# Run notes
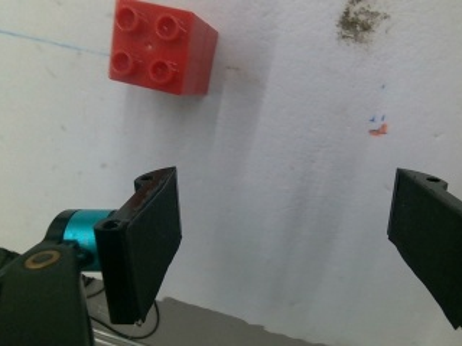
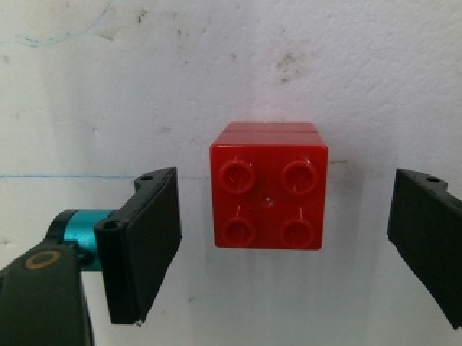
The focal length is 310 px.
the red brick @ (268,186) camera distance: 3.3 inches
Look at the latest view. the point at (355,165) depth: 4.7 inches
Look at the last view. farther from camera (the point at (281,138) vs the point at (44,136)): The point at (44,136)
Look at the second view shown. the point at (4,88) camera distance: 5.0 inches
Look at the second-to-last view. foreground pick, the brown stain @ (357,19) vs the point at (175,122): The brown stain @ (357,19)
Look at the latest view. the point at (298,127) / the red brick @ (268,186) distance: 1.3 inches
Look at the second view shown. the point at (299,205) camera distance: 3.3 inches
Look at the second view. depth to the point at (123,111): 4.9 inches
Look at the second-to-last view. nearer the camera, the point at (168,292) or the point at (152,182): The point at (152,182)
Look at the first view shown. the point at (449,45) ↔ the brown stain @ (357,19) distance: 1.7 inches
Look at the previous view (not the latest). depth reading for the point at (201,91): 6.0 inches
